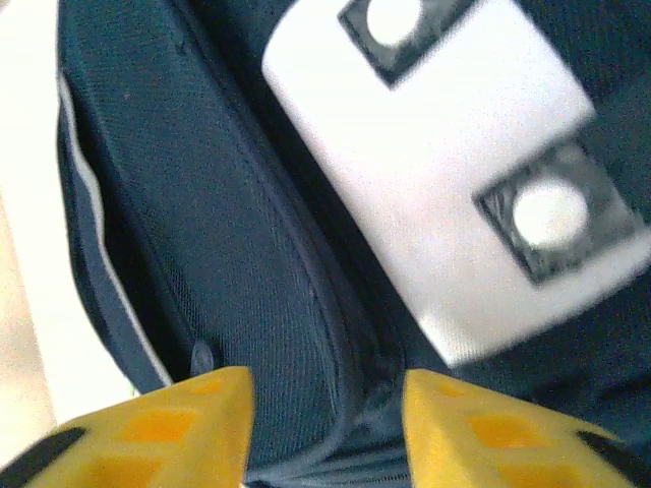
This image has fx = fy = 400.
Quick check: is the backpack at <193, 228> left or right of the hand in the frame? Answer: Left
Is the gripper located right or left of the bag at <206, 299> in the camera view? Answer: Right
